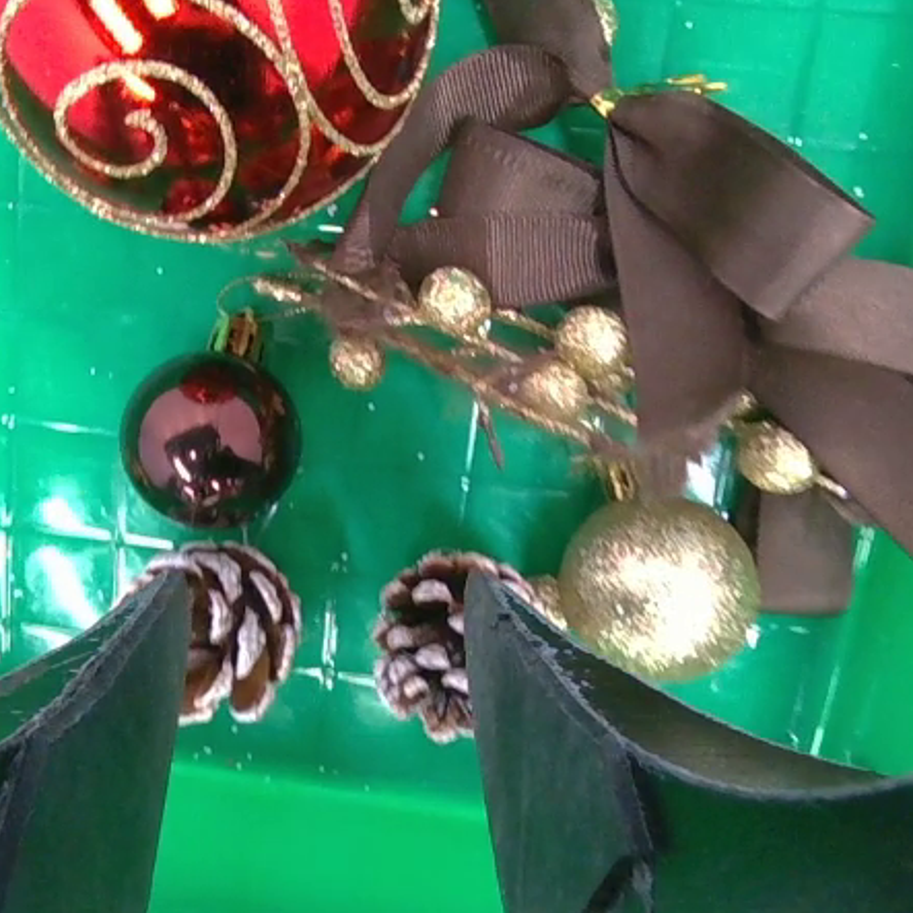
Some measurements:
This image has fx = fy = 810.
Question: Is the gold glitter ball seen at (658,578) most distant from the left or right edge of the photo?
Answer: Left

Question: A vertical line sweeps across the photo from right to left. Which does it reach last, the dark red bauble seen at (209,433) or the gold glitter ball?
Answer: The dark red bauble

Question: In a y-up frame laid over the photo, is the y component of the offset vector from the gold glitter ball toward the dark red bauble negative or positive?
Answer: Positive

Question: Trimming one side off the image so that the dark red bauble is cut out, which side goes, the left or right?
Answer: Left

